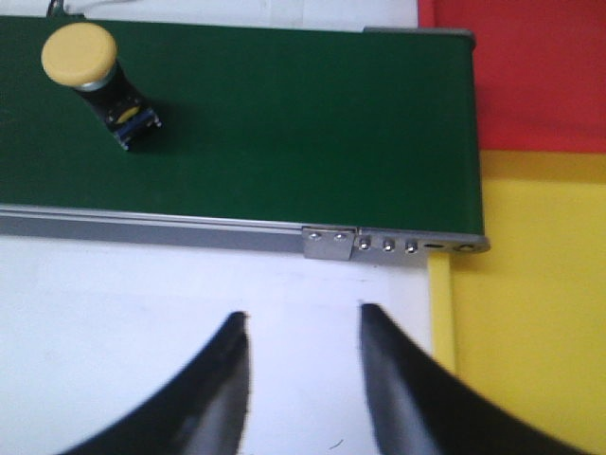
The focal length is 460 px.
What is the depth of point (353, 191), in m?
0.286
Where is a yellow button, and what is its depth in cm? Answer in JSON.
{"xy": [80, 51], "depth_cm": 23.4}
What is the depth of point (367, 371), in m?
0.119
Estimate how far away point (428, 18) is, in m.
0.379
